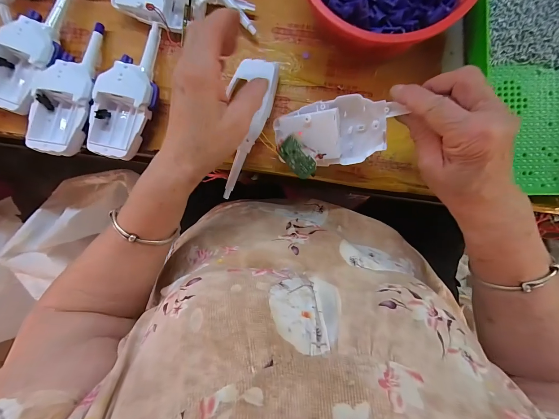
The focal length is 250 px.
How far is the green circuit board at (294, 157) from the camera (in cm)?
25.6
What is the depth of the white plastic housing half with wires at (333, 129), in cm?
25.3
